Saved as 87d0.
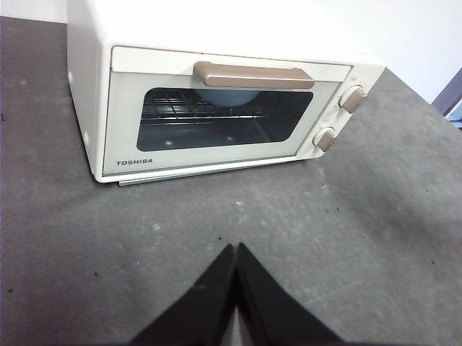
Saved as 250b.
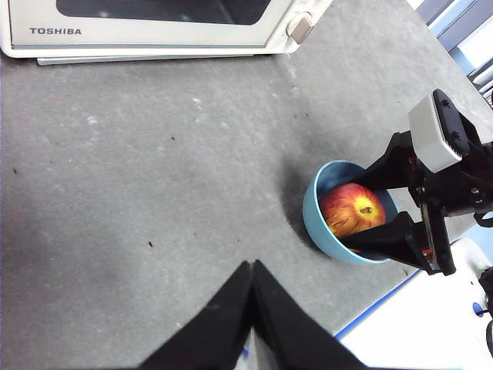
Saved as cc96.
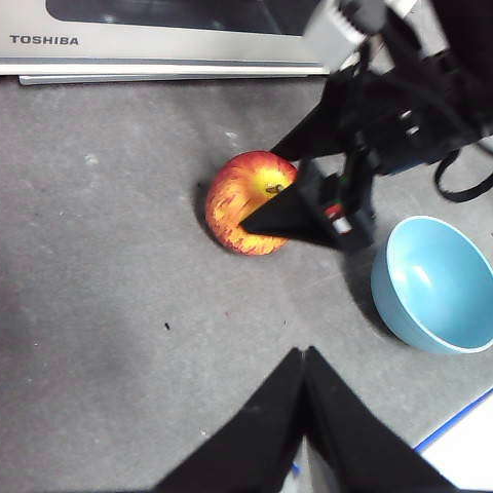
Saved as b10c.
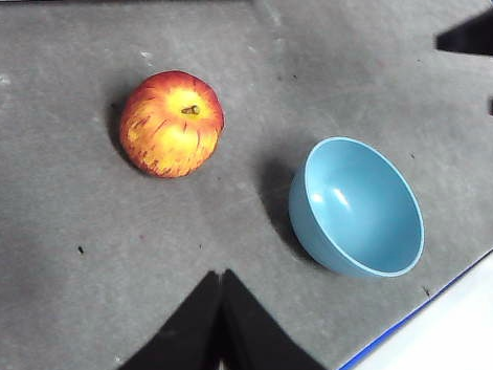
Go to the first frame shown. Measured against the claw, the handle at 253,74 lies right.
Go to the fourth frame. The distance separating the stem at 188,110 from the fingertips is 22.5 cm.
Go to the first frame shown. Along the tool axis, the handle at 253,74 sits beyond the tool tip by 23.5 cm.
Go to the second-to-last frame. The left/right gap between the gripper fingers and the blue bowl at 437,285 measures 12.4 cm to the right.
